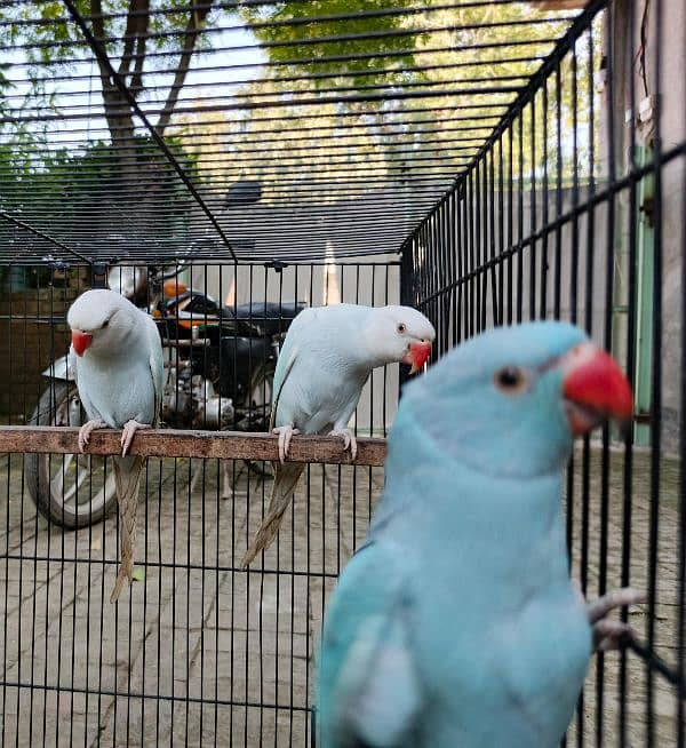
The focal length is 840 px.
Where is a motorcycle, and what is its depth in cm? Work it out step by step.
Pixel: (191, 388)
Edges: (31, 495), (301, 303)
Size in pixels = √((301 − 31)² + (495 − 303)²) = 331 px
Actual size ≈ 147.0 cm
Distance = focal length × actual size / size in pixels = 840 × 147.0 / 331 = 373.1 cm
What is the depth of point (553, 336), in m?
1.11
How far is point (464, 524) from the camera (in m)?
1.12
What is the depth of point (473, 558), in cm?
111.6
